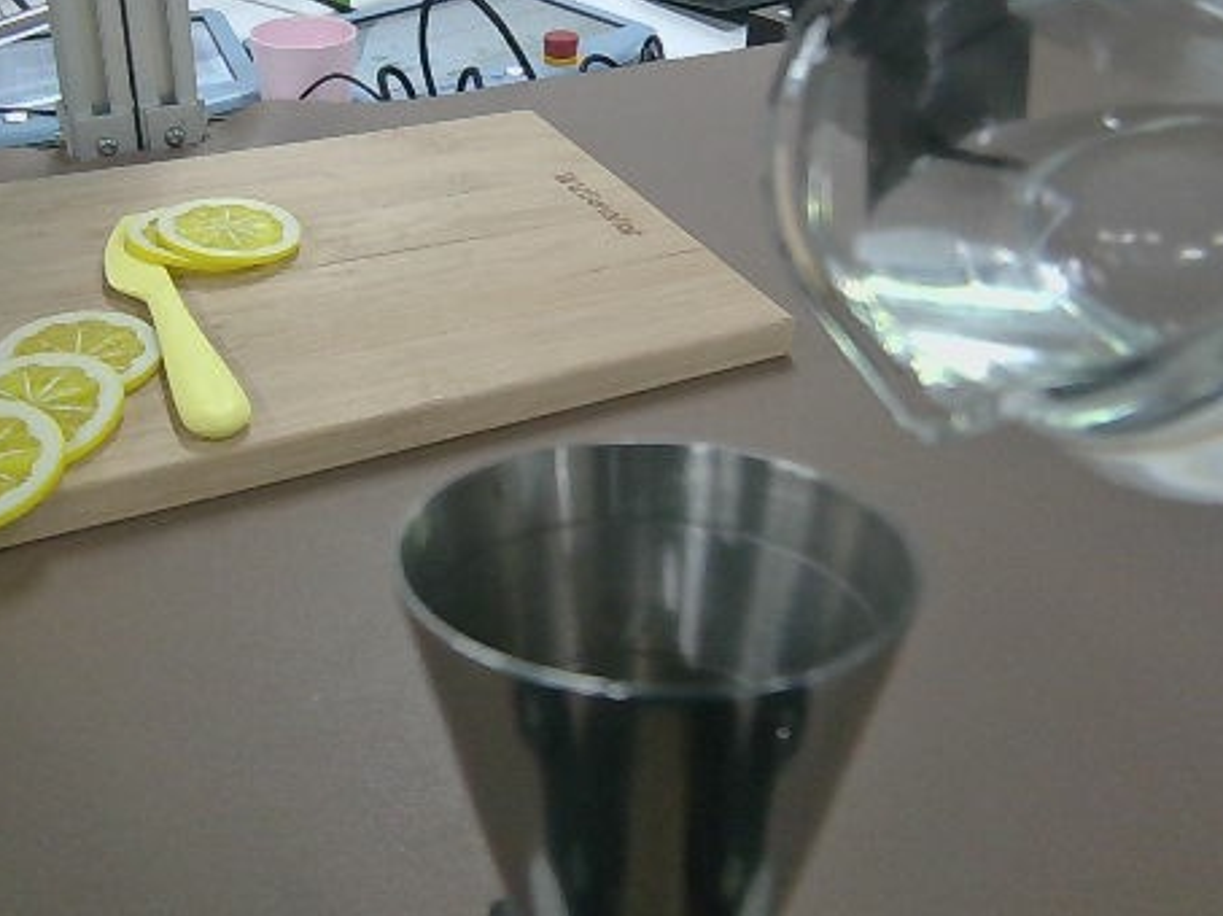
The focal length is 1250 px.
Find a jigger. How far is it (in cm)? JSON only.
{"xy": [655, 626], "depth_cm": 13.1}
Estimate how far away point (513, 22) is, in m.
1.10
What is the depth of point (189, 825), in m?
0.29
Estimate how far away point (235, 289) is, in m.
0.48
